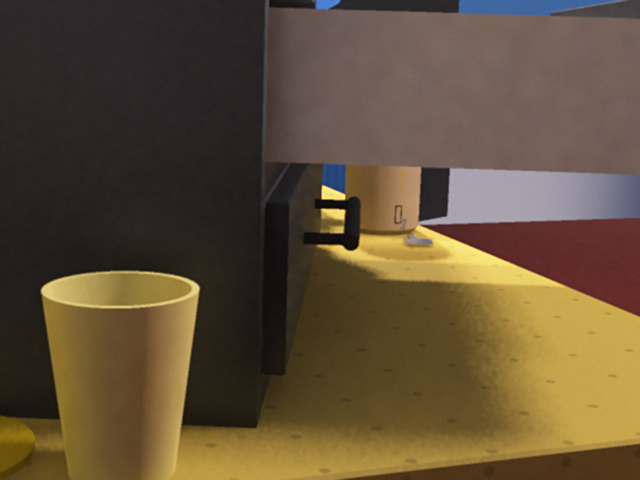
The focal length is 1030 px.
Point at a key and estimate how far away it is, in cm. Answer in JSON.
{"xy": [417, 242], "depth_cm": 97.6}
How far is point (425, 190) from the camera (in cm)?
588.9
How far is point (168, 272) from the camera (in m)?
0.492
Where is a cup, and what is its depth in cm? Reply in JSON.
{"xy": [120, 370], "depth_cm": 41.4}
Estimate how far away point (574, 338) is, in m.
0.680
